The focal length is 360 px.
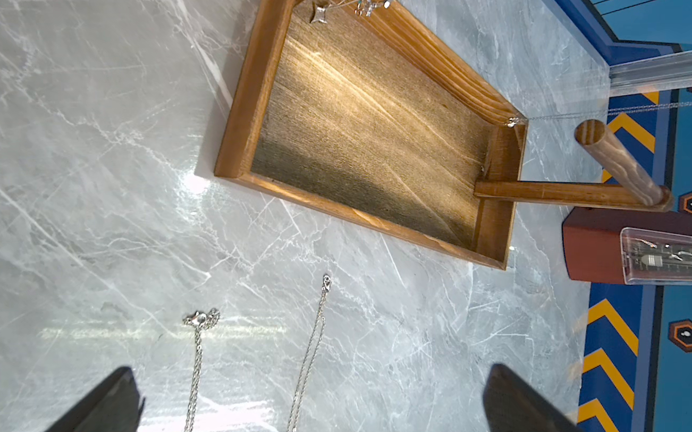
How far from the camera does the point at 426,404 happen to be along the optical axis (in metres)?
0.373

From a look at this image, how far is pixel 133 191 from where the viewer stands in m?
0.183

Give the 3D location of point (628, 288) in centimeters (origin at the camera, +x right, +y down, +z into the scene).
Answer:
(49.0, 11.5, 68.9)

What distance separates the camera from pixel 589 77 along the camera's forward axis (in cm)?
60.0

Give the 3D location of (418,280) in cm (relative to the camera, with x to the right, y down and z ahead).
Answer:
(6.5, 5.5, 35.0)

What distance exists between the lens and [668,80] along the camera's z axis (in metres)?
0.664

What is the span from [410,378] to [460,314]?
0.087 meters

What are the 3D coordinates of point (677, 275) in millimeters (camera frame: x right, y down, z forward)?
(419, 68, 506)

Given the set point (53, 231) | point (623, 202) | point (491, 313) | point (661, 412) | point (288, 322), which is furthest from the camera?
point (661, 412)

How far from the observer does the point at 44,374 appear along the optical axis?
0.167 meters

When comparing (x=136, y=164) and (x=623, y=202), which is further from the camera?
(x=623, y=202)

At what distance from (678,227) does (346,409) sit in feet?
1.582

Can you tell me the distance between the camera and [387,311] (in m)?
0.324

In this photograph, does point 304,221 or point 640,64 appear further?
point 640,64

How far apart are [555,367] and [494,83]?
0.408m

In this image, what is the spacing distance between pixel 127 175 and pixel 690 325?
0.811 metres

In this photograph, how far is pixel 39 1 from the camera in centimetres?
14.7

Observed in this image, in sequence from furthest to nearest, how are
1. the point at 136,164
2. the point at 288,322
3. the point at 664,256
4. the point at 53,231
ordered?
1. the point at 664,256
2. the point at 288,322
3. the point at 136,164
4. the point at 53,231

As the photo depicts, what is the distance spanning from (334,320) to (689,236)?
475 millimetres

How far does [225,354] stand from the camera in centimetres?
22.8

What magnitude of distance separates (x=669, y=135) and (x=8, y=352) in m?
0.900

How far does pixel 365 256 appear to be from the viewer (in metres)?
0.302

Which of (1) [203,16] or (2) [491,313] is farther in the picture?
(2) [491,313]
